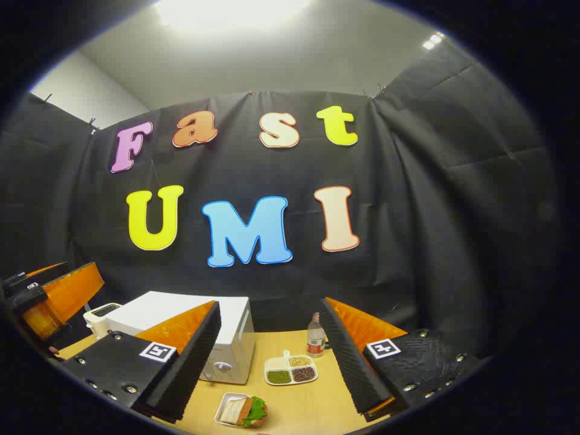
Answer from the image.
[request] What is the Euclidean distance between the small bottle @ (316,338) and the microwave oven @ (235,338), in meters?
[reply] About 0.259 m, straight-line.
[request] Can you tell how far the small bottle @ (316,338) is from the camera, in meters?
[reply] It's about 0.485 m away.
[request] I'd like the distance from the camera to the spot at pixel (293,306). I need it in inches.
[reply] 29.2 in from the camera.
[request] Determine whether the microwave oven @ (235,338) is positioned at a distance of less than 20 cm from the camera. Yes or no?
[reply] No
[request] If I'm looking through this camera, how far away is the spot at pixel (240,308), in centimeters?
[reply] Around 51.9 cm.
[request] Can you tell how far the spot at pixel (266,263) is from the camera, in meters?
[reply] The depth is 0.763 m.
